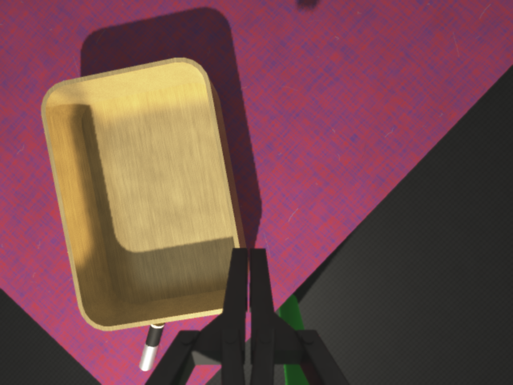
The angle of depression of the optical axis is 87 degrees.
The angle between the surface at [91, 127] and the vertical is 90 degrees.
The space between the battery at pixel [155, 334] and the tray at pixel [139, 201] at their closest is 1.5 centimeters.
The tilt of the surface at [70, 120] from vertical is 0 degrees.
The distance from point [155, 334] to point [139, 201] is 14.0 centimeters.
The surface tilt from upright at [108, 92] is 0 degrees.
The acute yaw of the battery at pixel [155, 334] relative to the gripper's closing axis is 75 degrees.
